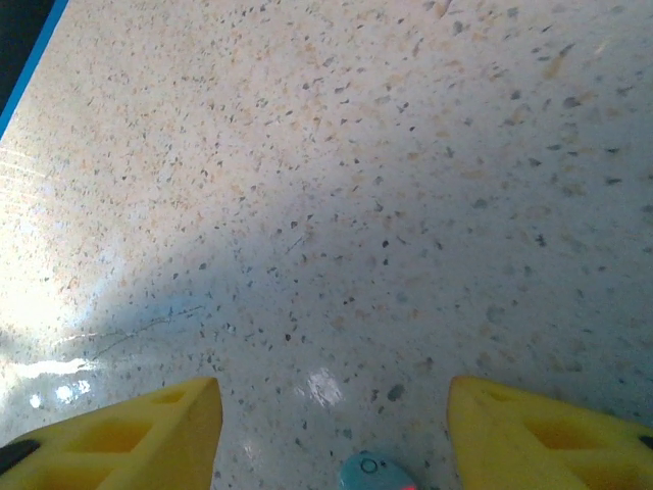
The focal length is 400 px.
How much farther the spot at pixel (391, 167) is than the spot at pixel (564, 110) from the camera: twenty-five millimetres.
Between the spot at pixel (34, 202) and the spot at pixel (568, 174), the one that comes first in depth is the spot at pixel (568, 174).
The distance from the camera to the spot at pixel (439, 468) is ninety-nine millimetres.
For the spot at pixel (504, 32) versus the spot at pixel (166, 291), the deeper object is the spot at pixel (166, 291).
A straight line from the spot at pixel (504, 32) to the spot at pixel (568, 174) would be forty-five millimetres long.
